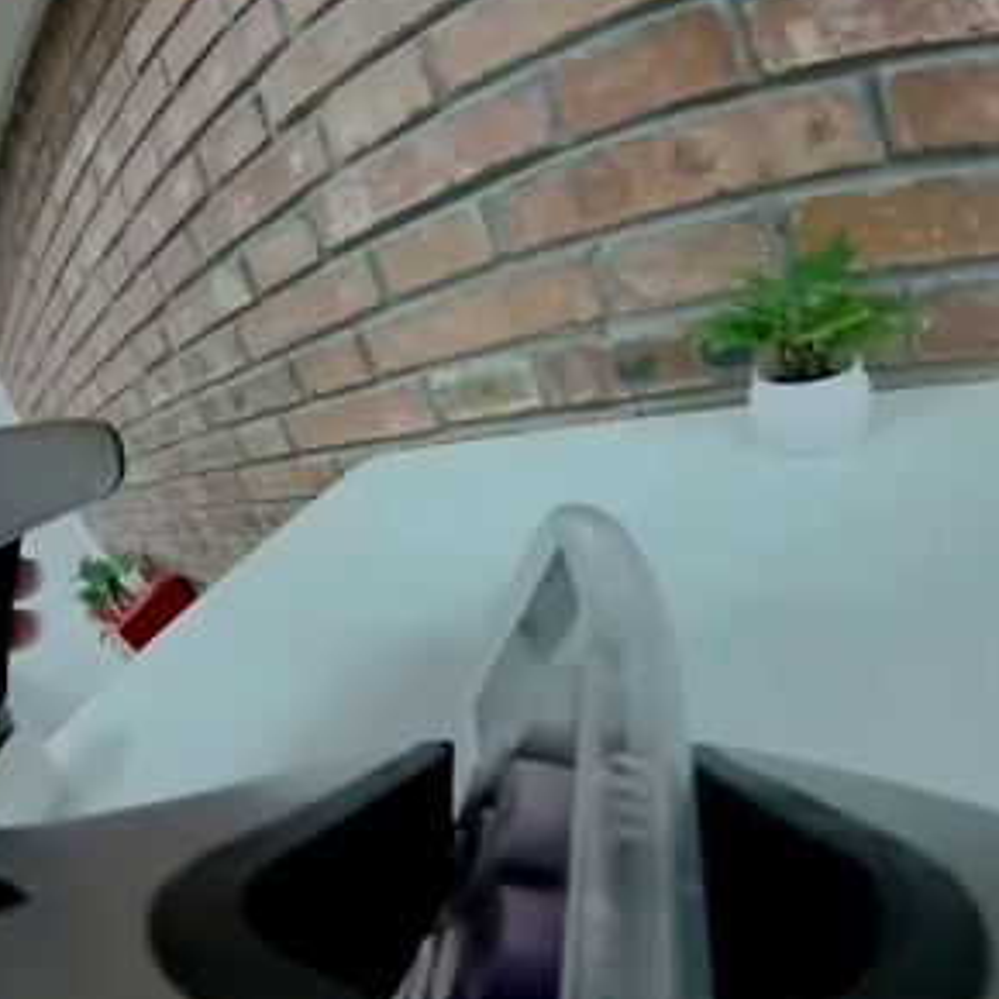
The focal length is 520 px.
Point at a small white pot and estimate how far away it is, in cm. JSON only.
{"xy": [811, 408], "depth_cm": 23.1}
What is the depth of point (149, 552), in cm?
110.4
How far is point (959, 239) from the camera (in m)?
0.224
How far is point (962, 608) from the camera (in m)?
0.147
